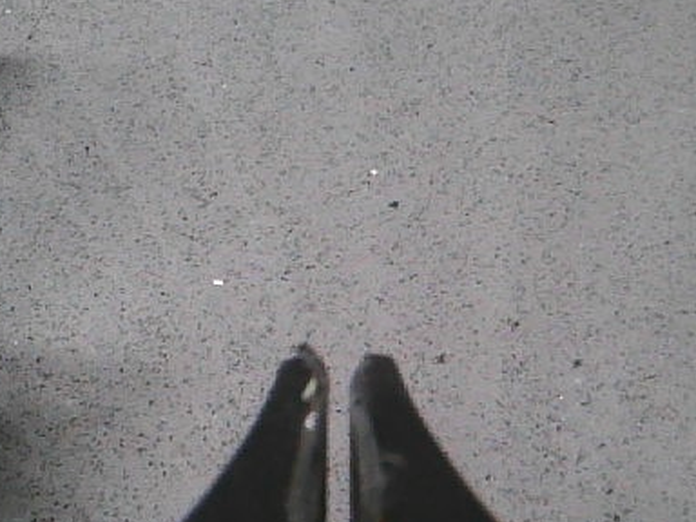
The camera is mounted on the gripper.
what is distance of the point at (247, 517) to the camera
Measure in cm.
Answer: 8.0 centimetres
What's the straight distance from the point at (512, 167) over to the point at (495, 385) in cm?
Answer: 12.5 centimetres
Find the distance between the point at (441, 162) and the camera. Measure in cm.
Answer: 47.6 centimetres
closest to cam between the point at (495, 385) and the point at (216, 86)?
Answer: the point at (495, 385)
